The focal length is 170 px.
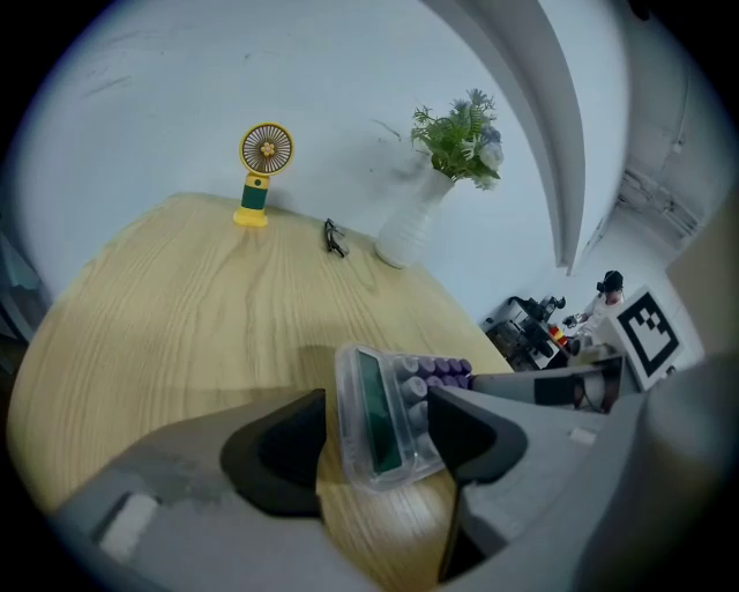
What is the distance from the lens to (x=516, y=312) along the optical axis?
5.407 ft

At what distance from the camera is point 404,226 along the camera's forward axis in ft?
0.993

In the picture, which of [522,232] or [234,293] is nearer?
[234,293]

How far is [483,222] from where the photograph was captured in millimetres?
577

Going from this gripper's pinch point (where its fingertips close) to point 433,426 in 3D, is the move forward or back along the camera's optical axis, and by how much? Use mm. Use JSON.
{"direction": "back", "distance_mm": 33}

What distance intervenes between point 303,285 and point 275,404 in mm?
134

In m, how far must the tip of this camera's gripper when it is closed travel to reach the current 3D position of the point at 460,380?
0.074

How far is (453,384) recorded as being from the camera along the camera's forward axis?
5.25 inches

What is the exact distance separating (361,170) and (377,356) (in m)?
0.381

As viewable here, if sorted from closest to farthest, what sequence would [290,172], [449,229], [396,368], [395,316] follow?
1. [396,368]
2. [395,316]
3. [290,172]
4. [449,229]

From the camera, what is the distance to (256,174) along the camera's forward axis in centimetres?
18.5

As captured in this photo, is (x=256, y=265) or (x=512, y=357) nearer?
(x=256, y=265)

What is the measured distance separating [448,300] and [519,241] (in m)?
0.803

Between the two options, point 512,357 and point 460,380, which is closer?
point 460,380

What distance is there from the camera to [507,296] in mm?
1233

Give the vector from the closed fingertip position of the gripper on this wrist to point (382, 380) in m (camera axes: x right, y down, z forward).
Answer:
(-0.003, 0.002, 0.000)

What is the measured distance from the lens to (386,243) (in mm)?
327

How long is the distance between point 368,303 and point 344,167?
12.00 inches

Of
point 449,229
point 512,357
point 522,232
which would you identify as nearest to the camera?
point 449,229

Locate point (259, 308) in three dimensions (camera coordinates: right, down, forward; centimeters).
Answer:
(-9.6, 0.9, 12.8)

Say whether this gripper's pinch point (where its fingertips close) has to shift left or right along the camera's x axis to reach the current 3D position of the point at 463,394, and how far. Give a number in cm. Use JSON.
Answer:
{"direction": "right", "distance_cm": 3.4}

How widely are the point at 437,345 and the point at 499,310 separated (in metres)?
1.546

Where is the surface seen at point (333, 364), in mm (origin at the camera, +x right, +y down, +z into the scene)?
(-32, 51, 125)

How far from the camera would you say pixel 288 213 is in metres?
0.314

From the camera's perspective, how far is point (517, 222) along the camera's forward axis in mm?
660

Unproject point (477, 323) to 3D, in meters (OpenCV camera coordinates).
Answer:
(0.855, 0.213, 1.321)

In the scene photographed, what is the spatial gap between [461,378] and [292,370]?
0.452ft
